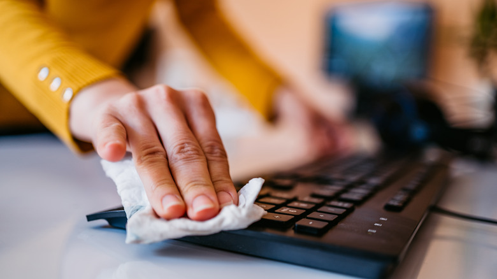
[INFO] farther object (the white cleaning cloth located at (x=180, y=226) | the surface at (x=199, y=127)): The surface at (x=199, y=127)
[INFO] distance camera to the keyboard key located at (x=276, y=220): 0.295 metres
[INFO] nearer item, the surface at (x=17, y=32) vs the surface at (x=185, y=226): The surface at (x=185, y=226)
